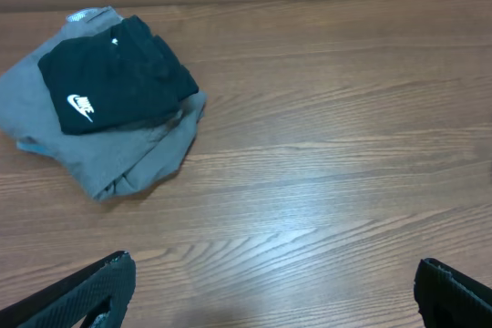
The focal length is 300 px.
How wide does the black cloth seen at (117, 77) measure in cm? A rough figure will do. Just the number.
18
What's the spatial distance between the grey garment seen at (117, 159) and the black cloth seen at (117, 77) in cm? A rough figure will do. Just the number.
12
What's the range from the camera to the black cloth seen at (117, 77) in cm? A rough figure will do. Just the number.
44
